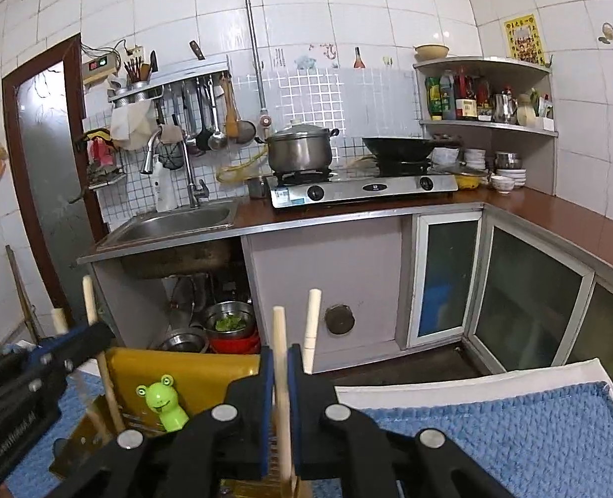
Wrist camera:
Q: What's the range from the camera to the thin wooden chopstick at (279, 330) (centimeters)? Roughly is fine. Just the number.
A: 13
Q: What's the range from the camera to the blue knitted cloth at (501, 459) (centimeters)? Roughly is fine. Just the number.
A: 20
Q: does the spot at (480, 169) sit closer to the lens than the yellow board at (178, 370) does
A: no
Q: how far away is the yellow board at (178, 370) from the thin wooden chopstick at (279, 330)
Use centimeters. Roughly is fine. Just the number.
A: 7
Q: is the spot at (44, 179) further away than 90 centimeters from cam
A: yes
